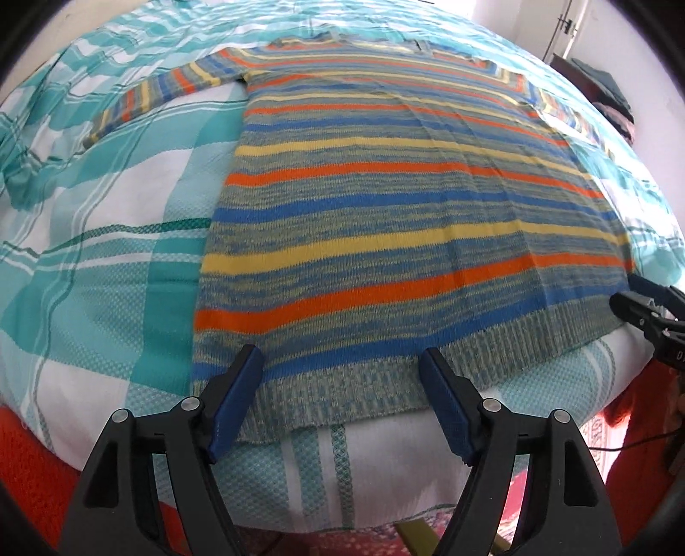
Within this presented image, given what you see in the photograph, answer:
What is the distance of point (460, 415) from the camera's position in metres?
0.07

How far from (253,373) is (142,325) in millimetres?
62

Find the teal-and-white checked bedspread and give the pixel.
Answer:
(107, 265)

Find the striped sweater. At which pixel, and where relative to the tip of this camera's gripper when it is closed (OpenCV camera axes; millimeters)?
(407, 200), offset (38, -80, 9)

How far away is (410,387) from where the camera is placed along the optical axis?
9.8 cm

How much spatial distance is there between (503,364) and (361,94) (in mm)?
240

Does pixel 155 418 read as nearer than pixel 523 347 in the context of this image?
Yes

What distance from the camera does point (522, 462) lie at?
0.261 feet

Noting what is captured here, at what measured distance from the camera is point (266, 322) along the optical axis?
0.355 feet

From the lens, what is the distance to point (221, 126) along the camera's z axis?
175 mm

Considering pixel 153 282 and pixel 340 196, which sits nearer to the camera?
pixel 153 282

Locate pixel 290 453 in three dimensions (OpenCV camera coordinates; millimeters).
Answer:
(-19, 66, 85)

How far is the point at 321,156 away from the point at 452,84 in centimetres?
24.3

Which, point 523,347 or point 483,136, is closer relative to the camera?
point 523,347

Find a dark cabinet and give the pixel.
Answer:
(571, 70)

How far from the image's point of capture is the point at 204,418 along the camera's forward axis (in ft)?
0.21

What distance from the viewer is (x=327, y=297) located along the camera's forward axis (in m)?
0.11

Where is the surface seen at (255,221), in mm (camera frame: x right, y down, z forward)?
(-43, -31, 129)

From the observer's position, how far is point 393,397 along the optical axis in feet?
0.31

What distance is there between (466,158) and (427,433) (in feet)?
0.59
